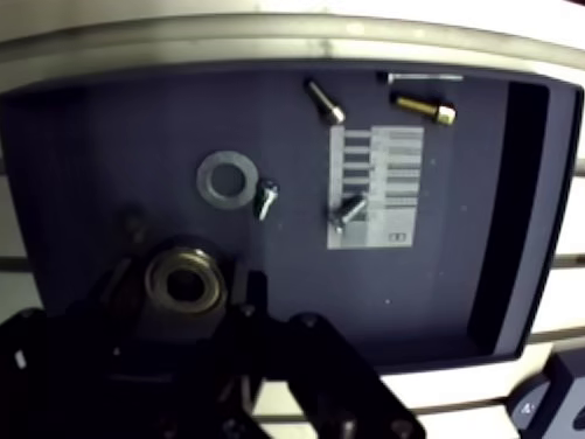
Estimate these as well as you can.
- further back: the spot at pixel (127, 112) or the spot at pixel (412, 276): spot at pixel (412, 276)
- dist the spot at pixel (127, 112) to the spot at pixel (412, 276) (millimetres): 134
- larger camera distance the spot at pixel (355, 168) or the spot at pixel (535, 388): spot at pixel (535, 388)
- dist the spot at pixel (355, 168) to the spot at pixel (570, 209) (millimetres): 114
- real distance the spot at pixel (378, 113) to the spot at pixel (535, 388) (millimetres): 191
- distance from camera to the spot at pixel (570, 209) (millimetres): 187
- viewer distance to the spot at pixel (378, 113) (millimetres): 159
